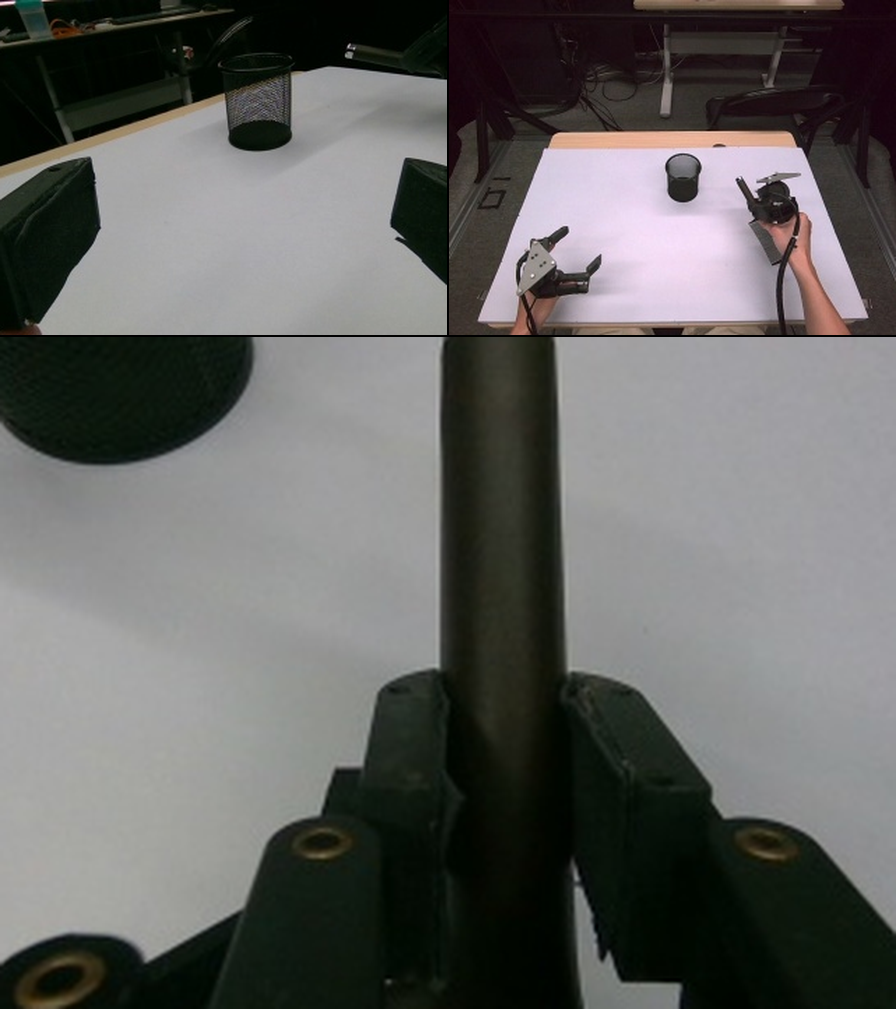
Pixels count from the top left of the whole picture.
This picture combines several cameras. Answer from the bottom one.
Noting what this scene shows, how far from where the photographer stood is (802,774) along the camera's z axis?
179 millimetres

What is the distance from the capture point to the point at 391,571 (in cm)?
20.1

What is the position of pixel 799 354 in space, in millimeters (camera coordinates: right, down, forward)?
(116, -106, 238)

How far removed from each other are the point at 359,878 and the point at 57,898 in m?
0.135

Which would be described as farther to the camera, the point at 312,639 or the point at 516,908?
the point at 312,639

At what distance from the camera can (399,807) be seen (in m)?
0.071

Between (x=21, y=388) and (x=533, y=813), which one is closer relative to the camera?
(x=533, y=813)

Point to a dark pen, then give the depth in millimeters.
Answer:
(500,544), 85 millimeters

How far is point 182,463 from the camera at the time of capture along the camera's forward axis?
216 millimetres

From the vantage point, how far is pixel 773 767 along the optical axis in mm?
179

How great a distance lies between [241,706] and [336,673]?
0.026m

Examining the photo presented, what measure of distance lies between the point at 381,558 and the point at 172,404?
7.7 centimetres

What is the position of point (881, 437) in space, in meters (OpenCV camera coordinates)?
(0.136, -0.074, 0.225)

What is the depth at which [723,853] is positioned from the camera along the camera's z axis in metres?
0.068

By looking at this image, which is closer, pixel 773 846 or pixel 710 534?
pixel 773 846

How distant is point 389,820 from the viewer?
2.79 inches

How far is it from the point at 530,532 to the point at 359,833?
0.040 metres

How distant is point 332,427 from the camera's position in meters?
0.222
